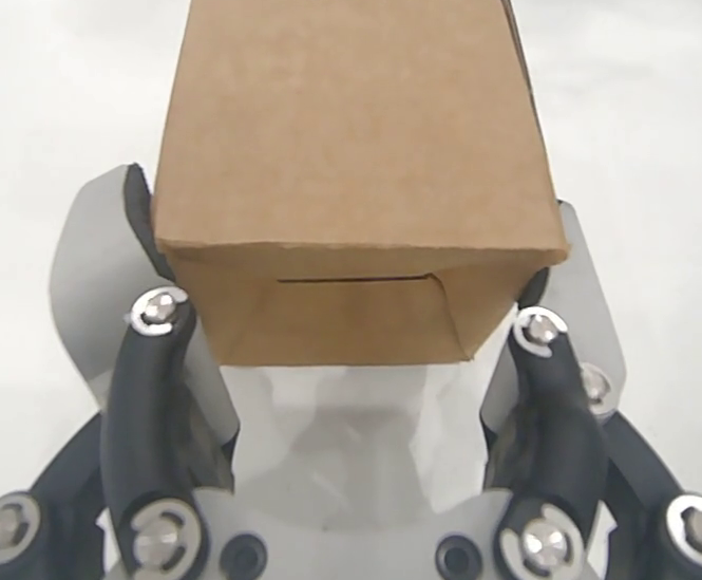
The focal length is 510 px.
- what depth is the carton at 347,136 at
(Unit: inches)
- 4.0 in
- How far into the scene is pixel 623,153, counting from the camera, in inches?
- 8.3 in
- Taking pixel 330,255 as the reference, how far behind it is pixel 487,304 in depth, in inches?
- 0.9 in
- Which sits closer to the camera, pixel 671,37 or pixel 539,543, in this frame?
- Pixel 539,543
- How far is the carton at 347,136 located from pixel 623,153, in inches?
- 6.6 in
- how far pixel 209,241 from pixel 330,255
(Unit: inches)
- 0.9 in
- How far away from the viewer does pixel 209,241 sit, in inches?
- 3.6 in
- Find the real distance, not the image one, between pixel 576,307 and pixel 671,37. (Unit: inches)
- 9.6 in
